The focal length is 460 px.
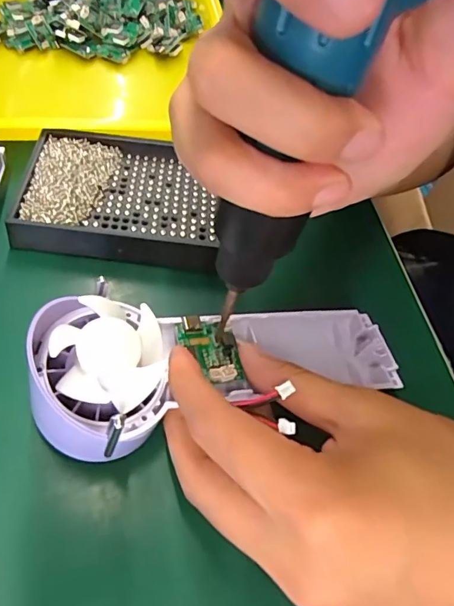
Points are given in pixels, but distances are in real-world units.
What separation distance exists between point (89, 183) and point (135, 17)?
22.9 cm

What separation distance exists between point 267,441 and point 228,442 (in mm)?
13

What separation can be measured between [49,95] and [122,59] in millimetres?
72

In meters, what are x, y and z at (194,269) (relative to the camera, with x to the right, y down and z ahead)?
(-0.022, -0.022, 0.278)

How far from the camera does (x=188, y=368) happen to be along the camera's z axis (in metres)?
0.20

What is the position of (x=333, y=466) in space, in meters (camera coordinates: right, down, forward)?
(0.031, 0.049, 0.162)

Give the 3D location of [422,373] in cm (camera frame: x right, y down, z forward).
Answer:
(8.9, 3.0, 25.0)

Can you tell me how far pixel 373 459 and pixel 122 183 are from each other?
207 millimetres

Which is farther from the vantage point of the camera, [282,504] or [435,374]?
[435,374]

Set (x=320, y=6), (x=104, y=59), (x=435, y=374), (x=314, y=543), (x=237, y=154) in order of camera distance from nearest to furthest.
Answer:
(x=320, y=6) → (x=237, y=154) → (x=314, y=543) → (x=435, y=374) → (x=104, y=59)

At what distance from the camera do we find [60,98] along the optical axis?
36.5 cm

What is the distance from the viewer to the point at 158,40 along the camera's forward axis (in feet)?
1.27

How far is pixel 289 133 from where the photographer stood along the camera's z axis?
114 mm

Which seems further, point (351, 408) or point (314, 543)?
point (351, 408)

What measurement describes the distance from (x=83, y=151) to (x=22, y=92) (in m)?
0.13

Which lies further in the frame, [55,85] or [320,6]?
[55,85]

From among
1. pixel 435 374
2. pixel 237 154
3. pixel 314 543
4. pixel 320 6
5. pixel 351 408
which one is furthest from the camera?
pixel 435 374

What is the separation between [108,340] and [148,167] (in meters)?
0.15

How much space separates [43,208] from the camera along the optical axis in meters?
0.26

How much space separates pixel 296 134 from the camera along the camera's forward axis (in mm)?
114

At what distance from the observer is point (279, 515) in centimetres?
15.7

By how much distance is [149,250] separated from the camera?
0.860ft

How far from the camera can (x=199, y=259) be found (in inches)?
10.62
